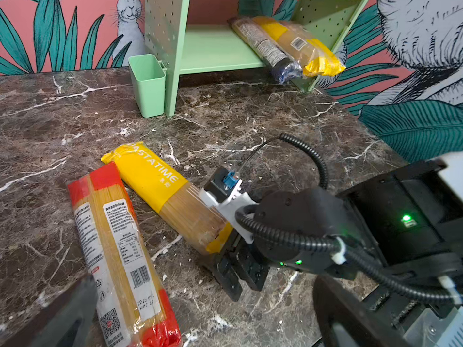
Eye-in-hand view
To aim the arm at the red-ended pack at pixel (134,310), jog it 82 mm to the left and 188 mm down.
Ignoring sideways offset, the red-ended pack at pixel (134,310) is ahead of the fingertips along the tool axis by 103 mm.
